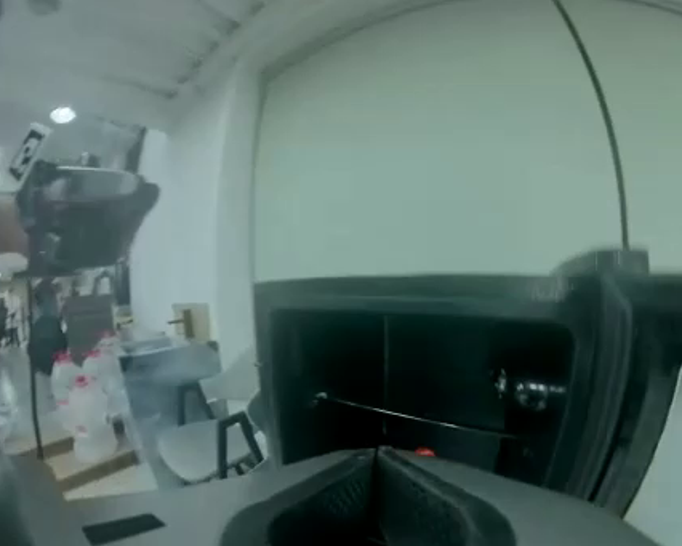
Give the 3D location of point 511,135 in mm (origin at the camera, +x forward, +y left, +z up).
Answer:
(712, -574, 524)

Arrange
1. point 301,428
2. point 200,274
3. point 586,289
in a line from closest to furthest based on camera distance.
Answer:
point 586,289, point 301,428, point 200,274

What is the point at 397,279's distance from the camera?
0.201 m

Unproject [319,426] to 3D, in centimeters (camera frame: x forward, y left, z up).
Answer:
(33.0, 4.0, -23.7)

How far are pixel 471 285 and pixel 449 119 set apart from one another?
96.6 centimetres

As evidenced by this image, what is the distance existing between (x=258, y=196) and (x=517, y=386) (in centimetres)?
154.3

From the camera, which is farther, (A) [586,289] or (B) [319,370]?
(B) [319,370]

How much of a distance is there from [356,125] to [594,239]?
1.053 m

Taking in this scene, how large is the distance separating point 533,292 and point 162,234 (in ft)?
7.884

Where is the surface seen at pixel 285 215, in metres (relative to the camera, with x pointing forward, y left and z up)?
(1.299, 0.290, 0.305)

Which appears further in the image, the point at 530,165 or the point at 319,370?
the point at 530,165

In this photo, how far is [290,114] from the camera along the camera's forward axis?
4.429ft

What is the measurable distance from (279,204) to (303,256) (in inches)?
13.95

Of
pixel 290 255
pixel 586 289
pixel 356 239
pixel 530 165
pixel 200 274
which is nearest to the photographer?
pixel 586 289

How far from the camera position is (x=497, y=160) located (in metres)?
0.739

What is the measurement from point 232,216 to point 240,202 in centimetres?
10.5

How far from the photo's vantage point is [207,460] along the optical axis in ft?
2.276

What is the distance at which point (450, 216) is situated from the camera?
0.823 m

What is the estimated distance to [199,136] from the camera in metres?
1.585

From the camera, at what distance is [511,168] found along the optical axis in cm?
71.0

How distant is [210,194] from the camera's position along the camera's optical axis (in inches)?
53.81

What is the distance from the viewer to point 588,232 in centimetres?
55.4

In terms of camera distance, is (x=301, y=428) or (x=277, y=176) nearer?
(x=301, y=428)
